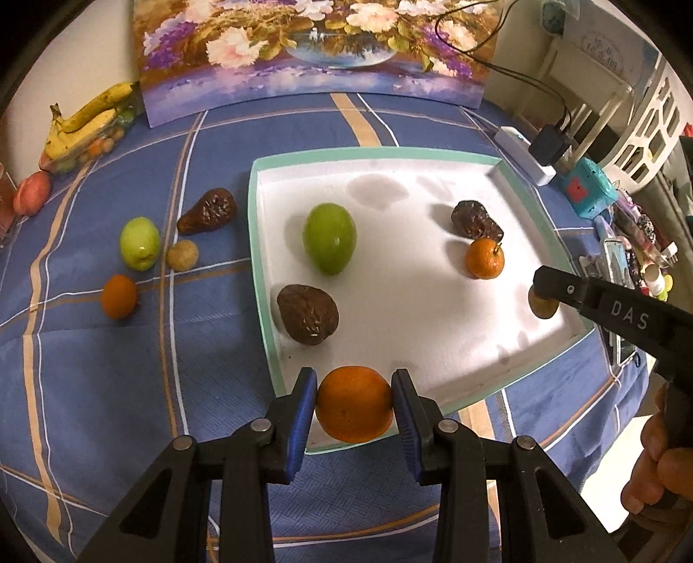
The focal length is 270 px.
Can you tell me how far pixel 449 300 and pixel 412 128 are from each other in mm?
244

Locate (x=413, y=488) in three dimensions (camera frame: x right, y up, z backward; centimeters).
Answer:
(4.3, -12.4, -14.5)

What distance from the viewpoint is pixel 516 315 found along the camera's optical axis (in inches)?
8.08

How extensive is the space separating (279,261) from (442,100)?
0.43 m

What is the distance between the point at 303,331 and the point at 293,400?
6.3 centimetres

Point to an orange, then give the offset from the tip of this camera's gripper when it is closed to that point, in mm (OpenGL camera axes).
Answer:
(354, 405), offset (2, -8, 23)

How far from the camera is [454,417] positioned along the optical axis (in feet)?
0.55

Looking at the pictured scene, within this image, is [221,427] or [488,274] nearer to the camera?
[221,427]

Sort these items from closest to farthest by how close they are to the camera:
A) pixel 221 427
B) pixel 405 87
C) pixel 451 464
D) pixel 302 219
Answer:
pixel 451 464, pixel 221 427, pixel 302 219, pixel 405 87

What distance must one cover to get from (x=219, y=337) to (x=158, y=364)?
5.4 centimetres

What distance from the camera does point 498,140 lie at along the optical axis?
328 mm

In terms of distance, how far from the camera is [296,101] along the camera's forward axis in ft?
0.95

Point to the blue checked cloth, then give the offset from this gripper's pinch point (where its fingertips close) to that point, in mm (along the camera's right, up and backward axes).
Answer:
[130, 368], offset (-166, -14, -15)

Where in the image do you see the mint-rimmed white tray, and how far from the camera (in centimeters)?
[256,225], 17.3 centimeters

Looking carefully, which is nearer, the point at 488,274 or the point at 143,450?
the point at 143,450

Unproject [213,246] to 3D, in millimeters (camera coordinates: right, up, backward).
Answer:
(-112, 47, -193)

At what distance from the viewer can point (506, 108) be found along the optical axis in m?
0.43

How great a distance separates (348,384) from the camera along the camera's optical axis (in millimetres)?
112

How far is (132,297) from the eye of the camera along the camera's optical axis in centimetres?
15.3

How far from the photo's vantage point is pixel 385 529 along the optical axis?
0.427ft

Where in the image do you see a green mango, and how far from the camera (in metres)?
(330, 239), 0.171 metres
